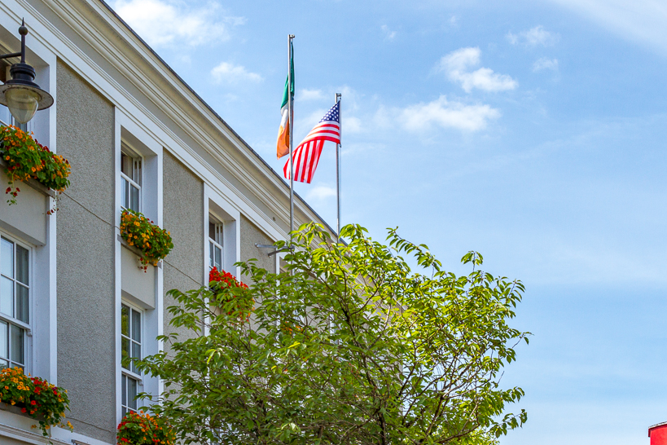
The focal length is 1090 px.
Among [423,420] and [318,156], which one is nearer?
[423,420]

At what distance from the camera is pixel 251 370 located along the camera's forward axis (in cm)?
1599

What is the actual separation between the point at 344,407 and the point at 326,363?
686 mm

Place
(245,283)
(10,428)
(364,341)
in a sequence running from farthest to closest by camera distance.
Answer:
(245,283) → (364,341) → (10,428)

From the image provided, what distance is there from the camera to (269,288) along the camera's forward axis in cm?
1727

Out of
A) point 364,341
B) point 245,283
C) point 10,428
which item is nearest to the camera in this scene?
point 10,428

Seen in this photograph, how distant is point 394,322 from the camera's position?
16.9 metres

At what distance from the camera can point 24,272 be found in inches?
603

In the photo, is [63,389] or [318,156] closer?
[63,389]

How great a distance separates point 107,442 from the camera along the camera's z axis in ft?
54.5

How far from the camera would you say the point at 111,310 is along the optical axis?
688 inches

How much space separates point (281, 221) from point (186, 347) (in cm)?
960

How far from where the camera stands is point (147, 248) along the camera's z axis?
1841 cm

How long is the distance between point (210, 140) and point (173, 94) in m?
1.89

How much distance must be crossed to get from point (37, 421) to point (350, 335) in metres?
4.69

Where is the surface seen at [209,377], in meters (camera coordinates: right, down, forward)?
(-2.01, 2.52, 17.62)

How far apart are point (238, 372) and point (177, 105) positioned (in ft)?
18.4

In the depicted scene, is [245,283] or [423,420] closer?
[423,420]

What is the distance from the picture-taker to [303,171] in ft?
77.5

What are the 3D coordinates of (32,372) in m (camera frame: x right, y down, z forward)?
(-4.24, 2.11, 15.11)

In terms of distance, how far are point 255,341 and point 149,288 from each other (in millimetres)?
2076

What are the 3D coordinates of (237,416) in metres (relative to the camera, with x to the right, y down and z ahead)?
(-1.44, 2.92, 16.26)

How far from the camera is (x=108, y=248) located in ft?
57.6
